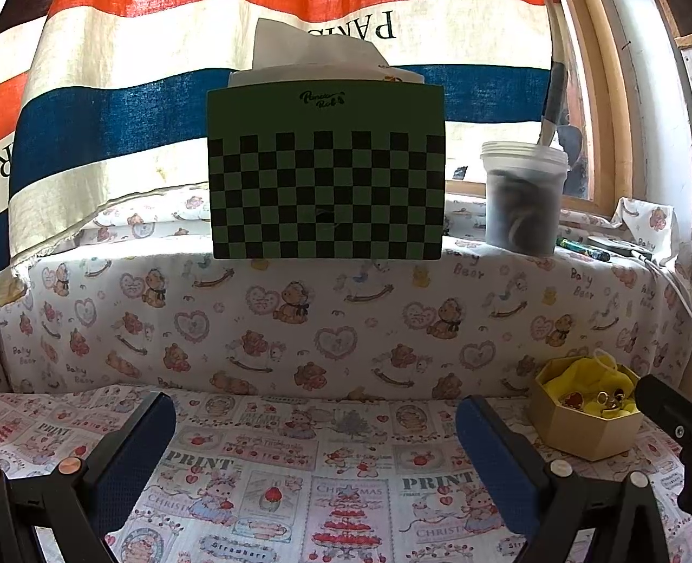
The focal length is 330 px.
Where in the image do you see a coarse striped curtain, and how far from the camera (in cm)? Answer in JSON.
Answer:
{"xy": [206, 45], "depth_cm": 22.1}

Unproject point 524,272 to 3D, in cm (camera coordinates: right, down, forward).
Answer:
(16.2, -1.0, 27.2)

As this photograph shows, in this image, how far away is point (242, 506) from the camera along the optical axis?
0.170 m

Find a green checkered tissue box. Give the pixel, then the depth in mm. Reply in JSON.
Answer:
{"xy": [325, 174], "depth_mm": 226}

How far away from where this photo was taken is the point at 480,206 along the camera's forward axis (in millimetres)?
367

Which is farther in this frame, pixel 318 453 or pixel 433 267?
pixel 433 267

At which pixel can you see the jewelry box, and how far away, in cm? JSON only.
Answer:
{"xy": [585, 426], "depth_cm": 19.7}

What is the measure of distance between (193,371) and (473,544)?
284 millimetres

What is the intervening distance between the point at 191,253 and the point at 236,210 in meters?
0.070

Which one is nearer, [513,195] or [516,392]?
[513,195]

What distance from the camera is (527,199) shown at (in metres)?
0.275

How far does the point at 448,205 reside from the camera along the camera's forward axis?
0.367 metres

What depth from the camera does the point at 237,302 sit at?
0.275 m

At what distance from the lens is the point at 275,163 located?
223 millimetres

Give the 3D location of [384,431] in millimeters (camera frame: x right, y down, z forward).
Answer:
(34, 125, 261)

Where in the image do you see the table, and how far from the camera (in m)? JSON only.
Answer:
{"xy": [315, 522], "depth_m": 0.166}

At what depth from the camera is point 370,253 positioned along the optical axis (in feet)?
0.805

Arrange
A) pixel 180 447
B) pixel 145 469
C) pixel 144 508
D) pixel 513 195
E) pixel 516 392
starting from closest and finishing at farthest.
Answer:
pixel 145 469, pixel 144 508, pixel 180 447, pixel 513 195, pixel 516 392

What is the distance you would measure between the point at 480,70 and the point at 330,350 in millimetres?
315

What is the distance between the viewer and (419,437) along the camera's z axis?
0.252 meters

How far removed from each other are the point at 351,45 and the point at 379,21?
7.6 cm
